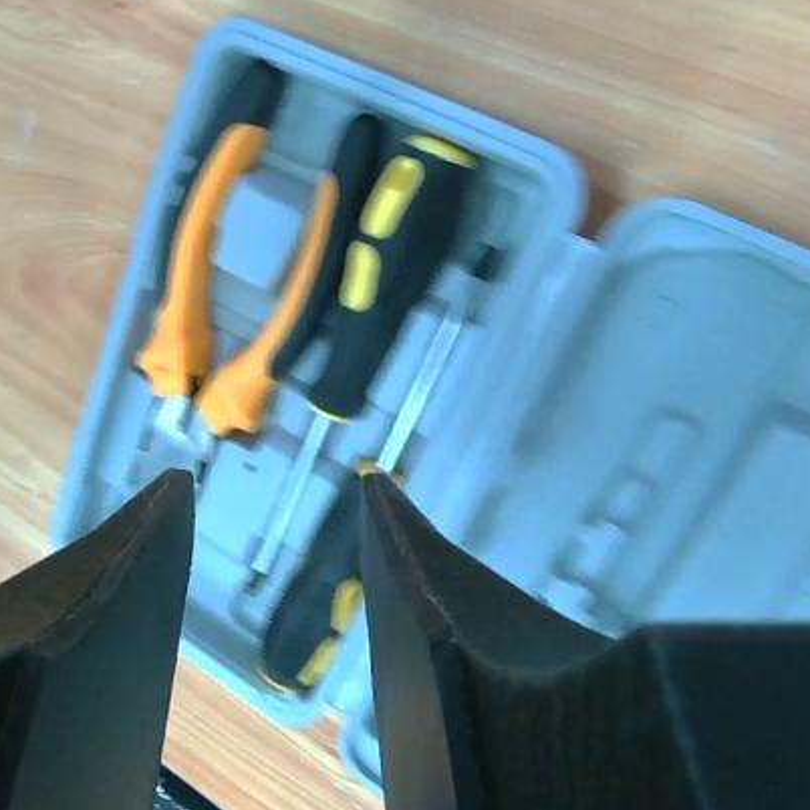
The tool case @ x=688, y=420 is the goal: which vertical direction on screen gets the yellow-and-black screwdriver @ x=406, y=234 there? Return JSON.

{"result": "down"}

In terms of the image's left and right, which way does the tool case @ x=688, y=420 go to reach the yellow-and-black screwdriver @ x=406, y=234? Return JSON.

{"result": "left"}

